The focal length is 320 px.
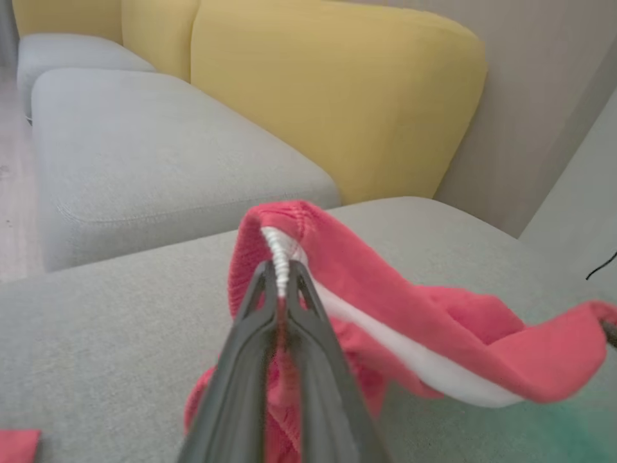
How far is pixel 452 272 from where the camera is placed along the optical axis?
42.9 centimetres

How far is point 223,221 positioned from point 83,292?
288 millimetres

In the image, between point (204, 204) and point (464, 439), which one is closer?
point (464, 439)

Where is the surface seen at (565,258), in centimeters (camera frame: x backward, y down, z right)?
(-96.3, 8.1, 75.1)

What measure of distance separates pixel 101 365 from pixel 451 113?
0.796 meters

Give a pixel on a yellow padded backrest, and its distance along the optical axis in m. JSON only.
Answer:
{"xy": [330, 97], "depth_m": 0.763}

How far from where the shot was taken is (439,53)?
636mm

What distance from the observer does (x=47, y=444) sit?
0.158 meters

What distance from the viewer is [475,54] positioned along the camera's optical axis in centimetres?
70.9

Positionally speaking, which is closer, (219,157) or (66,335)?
(66,335)

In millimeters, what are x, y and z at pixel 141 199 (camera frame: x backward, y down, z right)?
(-468, -51, -259)

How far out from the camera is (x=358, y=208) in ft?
1.828

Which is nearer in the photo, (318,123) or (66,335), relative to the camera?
(66,335)

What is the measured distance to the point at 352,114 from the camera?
28.49 inches

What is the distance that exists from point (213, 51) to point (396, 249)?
111.4 centimetres

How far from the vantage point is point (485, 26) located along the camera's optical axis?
2.583ft

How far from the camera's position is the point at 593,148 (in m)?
0.876

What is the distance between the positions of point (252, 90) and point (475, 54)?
617 millimetres
